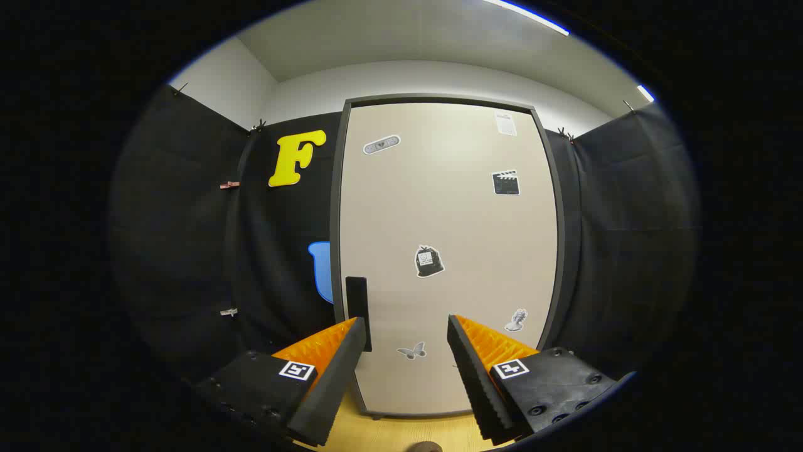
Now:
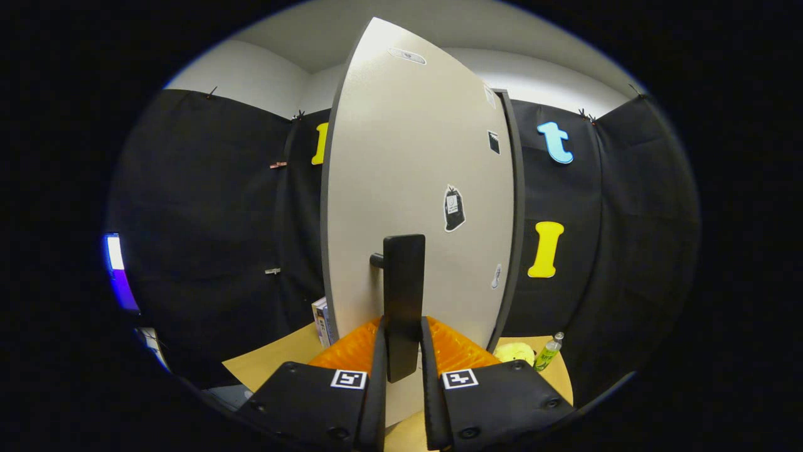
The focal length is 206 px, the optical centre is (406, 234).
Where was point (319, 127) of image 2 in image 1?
[279, 141]
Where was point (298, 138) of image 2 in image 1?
[255, 153]
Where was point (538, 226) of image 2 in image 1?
hidden
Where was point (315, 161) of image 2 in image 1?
[273, 182]
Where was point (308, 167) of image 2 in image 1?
[263, 189]
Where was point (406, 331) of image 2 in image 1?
moved
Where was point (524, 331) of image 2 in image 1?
hidden
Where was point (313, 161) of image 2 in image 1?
[271, 182]
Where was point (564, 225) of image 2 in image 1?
hidden
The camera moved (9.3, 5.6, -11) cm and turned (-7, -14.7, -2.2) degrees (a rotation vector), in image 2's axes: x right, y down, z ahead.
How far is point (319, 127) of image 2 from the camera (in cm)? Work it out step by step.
Match in image 1: (279, 141)
Lens distortion: too large to triangulate
Depth by eye ~ 91.3 cm
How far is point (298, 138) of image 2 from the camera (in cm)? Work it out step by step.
Match in image 1: (255, 153)
Lens distortion: too large to triangulate
Depth by eye ~ 93.9 cm
